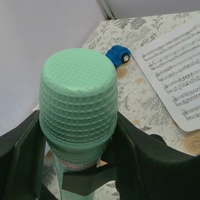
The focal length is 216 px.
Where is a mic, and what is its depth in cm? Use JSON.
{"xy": [78, 95], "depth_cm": 9.0}
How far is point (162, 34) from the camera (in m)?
0.582
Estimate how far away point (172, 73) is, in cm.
47.4
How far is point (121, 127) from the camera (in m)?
0.110
